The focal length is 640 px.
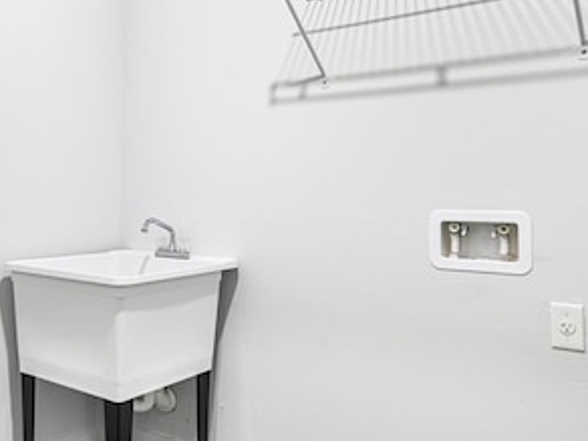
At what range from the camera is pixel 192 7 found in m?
2.25

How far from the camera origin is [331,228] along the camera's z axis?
78.1 inches

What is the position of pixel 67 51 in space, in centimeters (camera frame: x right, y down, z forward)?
(-80, -60, 219)

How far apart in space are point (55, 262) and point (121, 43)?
93 centimetres

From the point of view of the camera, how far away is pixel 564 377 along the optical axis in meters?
1.67

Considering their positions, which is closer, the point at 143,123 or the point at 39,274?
the point at 39,274

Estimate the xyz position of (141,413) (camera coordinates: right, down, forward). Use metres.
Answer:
(-0.58, 0.74, 2.37)

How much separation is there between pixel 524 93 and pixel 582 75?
0.40 ft

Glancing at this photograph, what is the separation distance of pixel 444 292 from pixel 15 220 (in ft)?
4.37

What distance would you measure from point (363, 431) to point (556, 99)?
1.02m

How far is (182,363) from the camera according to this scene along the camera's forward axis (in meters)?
1.94

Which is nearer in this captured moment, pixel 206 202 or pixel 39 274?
pixel 39 274

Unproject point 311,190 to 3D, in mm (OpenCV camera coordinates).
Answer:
(41, -91, 2021)

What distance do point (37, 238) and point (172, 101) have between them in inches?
27.1

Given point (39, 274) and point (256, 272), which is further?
point (256, 272)

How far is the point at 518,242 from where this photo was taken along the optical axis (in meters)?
1.73

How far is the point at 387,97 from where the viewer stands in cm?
190

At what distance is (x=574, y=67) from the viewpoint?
1.67 meters

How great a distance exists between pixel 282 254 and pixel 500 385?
0.71 metres

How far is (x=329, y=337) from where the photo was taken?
200 cm

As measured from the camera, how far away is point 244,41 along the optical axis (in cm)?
214
